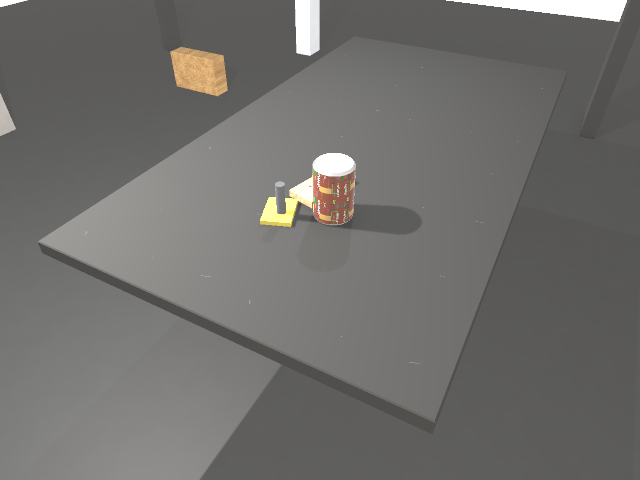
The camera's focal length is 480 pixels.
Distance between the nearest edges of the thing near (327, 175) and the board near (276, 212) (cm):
3.3
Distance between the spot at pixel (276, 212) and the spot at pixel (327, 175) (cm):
13.7
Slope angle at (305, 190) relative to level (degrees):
0
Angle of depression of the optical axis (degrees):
40
